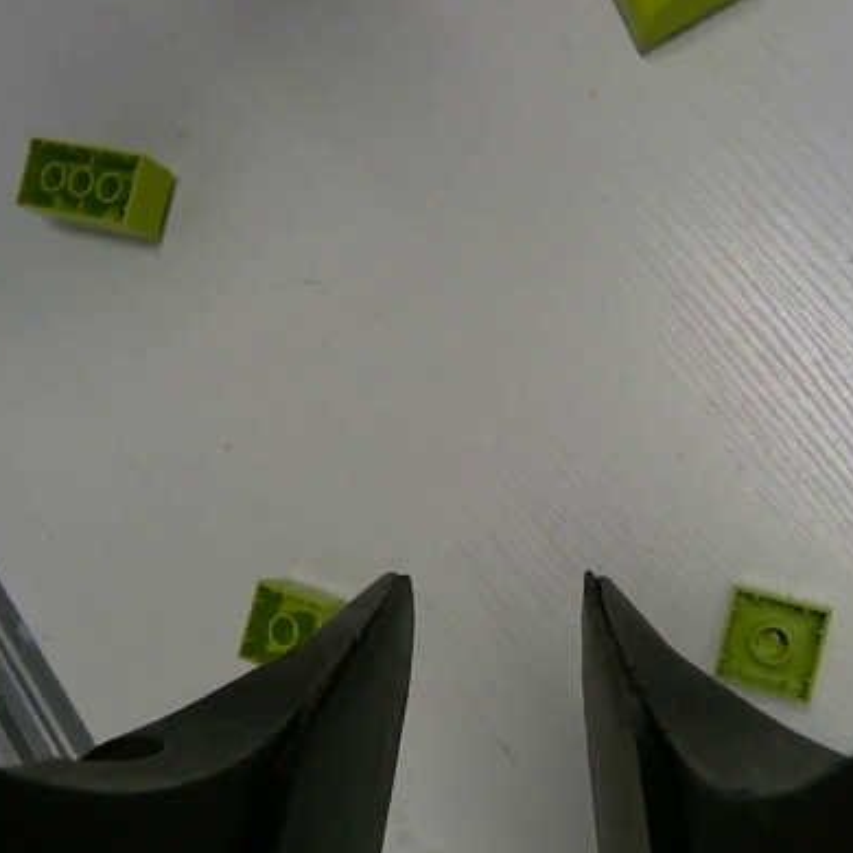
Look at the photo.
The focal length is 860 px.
Q: If the picture were flipped upside down, would the small lime brick at (773, 641) be above the lime two-by-three brick at (86, 187)?
A: yes
Q: With y growing downward, would a filter keeping objects whose y is greater than the y of the small lime brick at (773, 641) keep the lime two-by-three brick at (86, 187)?
A: no
Q: In image pixel coordinates, with x growing rightward, does the small lime brick at (773, 641) have a smaller x value than the lime two-by-three brick at (86, 187)?
A: no
Q: Suppose I mirror this picture across its horizontal axis. Would the lime two-by-three brick at (86, 187) then appear on the left or right?
A: left
